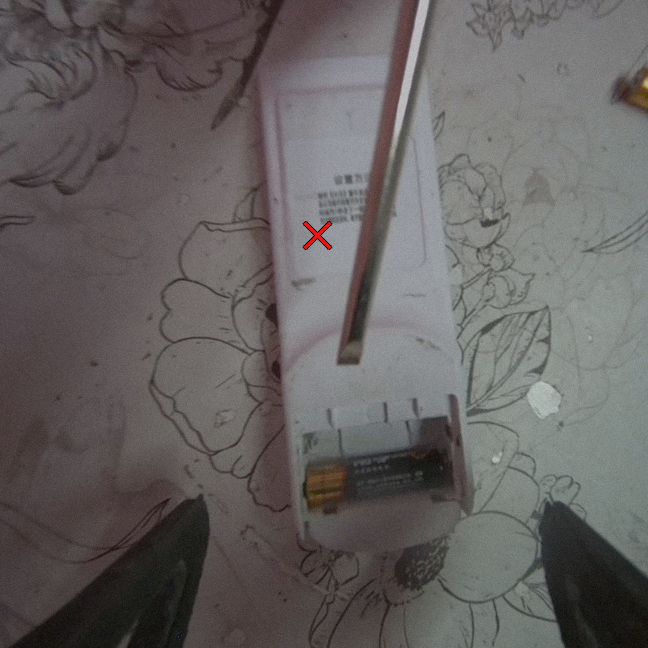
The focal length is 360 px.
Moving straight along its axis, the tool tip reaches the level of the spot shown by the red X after 51 millimetres.
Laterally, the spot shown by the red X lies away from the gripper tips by 16 millimetres left.
